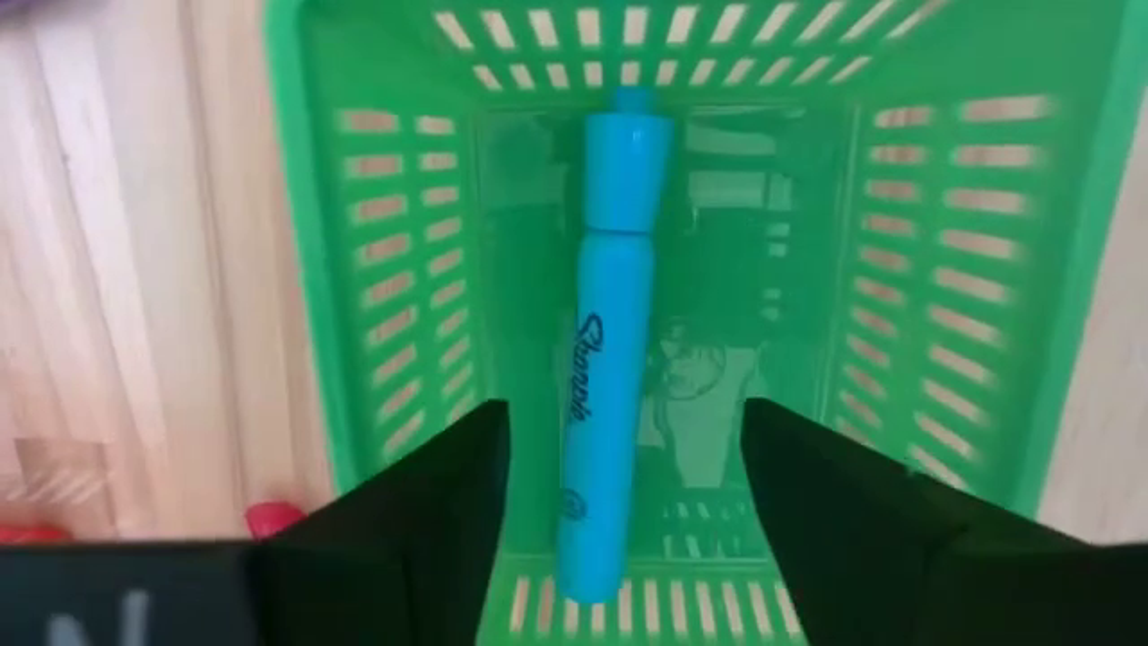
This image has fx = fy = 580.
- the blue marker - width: 16 millimeters
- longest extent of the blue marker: 123 millimeters
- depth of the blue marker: 115 millimeters
